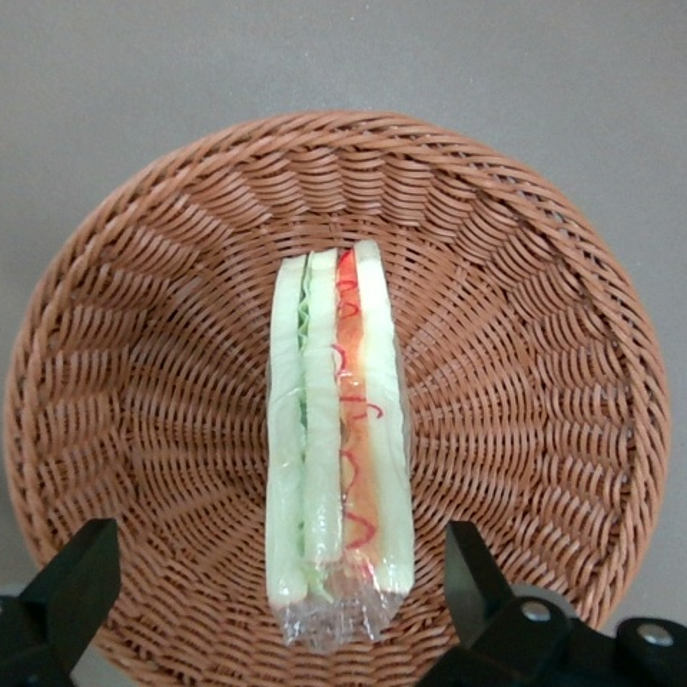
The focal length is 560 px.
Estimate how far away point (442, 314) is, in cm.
27.7
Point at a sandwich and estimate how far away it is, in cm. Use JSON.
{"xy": [339, 444], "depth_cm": 18.9}
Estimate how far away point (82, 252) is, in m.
0.233
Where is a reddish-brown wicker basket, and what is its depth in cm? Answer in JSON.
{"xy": [152, 286], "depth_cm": 26.9}
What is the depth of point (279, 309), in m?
0.231
